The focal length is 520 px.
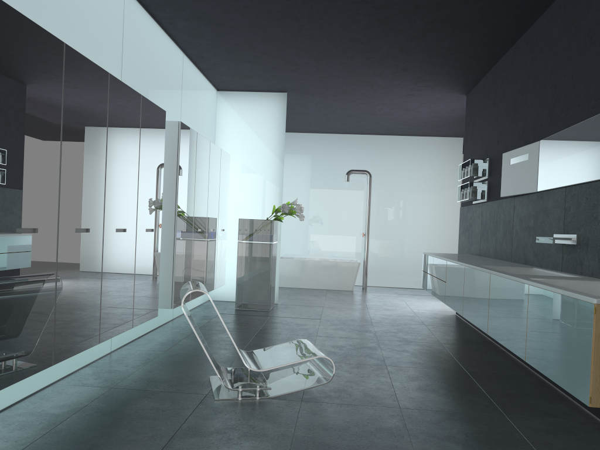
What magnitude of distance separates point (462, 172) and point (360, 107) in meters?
2.94

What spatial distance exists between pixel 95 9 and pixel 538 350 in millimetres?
4638

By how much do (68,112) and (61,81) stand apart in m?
0.21

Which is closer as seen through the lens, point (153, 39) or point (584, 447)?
point (584, 447)

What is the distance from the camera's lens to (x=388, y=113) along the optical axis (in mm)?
10607

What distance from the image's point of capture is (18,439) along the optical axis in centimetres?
320

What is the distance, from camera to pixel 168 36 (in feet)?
21.9

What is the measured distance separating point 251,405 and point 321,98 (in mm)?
6852

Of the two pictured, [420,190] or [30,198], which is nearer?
[30,198]

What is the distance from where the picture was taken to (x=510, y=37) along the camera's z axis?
6.27 metres

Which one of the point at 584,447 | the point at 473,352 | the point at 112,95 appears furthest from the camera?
the point at 473,352

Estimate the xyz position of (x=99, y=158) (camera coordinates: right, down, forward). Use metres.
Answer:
(-1.59, -0.62, 4.11)

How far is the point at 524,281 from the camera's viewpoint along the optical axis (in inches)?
144

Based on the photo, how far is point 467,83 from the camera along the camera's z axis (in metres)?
8.24

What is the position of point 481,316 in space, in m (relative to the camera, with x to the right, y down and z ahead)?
(1.65, 0.73, 4.73)

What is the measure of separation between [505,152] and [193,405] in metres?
4.98

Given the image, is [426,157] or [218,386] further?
[426,157]

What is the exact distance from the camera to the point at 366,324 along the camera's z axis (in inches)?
301

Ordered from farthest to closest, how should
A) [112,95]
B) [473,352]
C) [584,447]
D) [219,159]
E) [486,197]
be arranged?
[219,159]
[486,197]
[473,352]
[112,95]
[584,447]

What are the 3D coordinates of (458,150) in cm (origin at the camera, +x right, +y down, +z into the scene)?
(389, -211, 1275)

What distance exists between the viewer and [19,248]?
3.14 metres

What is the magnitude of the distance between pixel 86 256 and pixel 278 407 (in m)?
1.86

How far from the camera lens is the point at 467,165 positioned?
8076 millimetres
